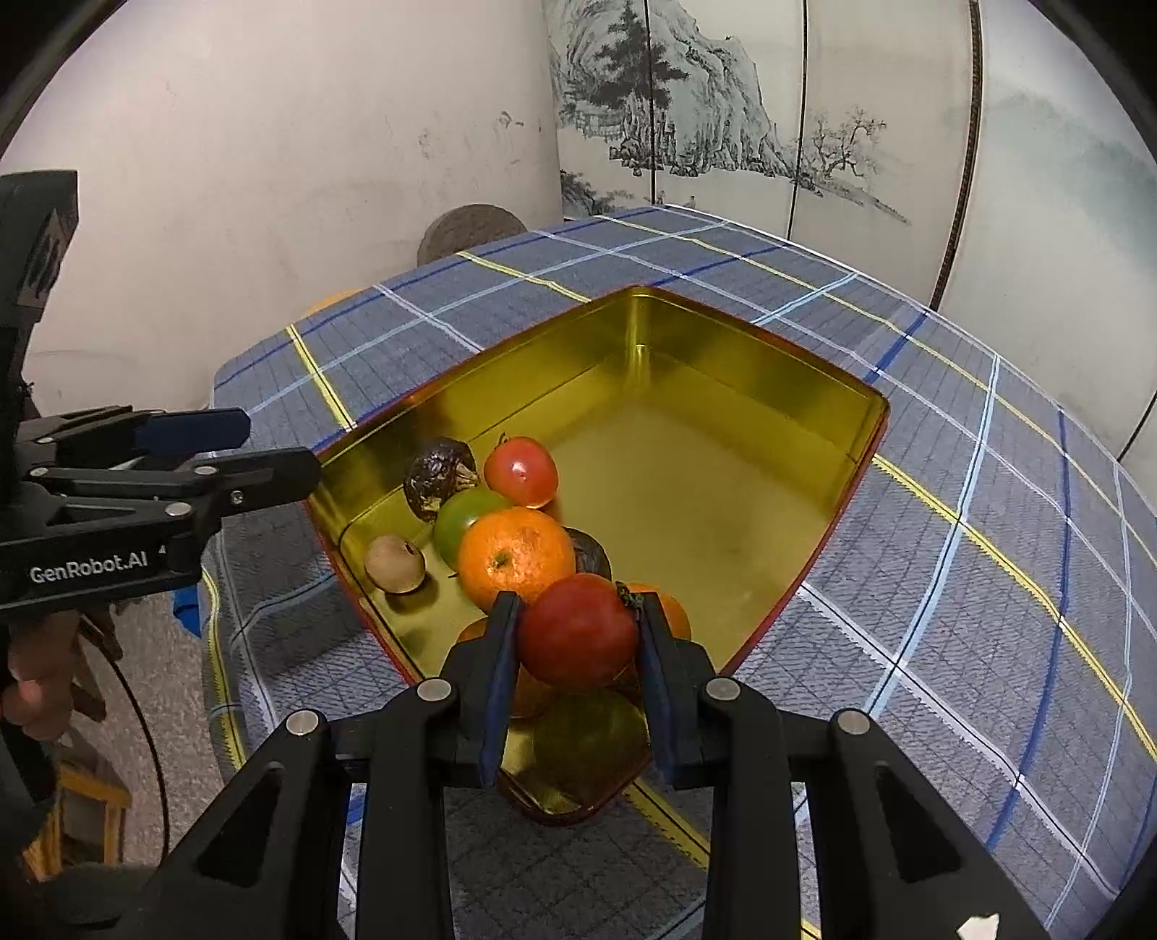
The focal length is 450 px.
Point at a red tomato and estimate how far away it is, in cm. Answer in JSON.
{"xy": [520, 468], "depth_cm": 19.1}
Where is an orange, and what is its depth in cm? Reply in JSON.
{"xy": [515, 549], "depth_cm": 13.0}
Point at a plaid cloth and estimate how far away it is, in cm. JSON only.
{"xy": [905, 605], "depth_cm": 16.0}
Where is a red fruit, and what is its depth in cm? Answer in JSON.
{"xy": [576, 634], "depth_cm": 9.8}
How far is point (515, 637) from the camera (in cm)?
10.2
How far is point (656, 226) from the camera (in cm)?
50.9
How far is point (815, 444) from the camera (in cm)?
22.6
